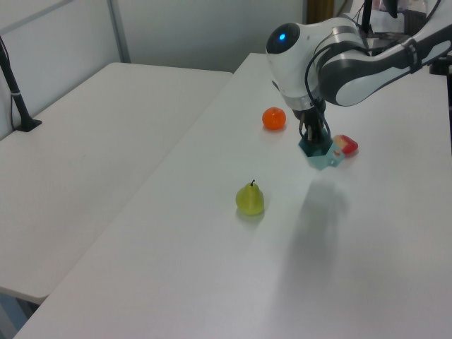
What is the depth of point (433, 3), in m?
0.74
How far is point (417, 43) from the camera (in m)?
0.73
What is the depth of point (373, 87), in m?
0.76
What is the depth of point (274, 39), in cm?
80.6
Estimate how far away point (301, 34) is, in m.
0.78
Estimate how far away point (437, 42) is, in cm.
72.7
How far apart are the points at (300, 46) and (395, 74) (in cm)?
17.4
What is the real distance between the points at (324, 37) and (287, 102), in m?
0.17
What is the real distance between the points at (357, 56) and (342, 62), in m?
0.03
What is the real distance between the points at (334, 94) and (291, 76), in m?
0.10
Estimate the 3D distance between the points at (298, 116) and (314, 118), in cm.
3.6
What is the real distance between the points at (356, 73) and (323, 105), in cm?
21.2
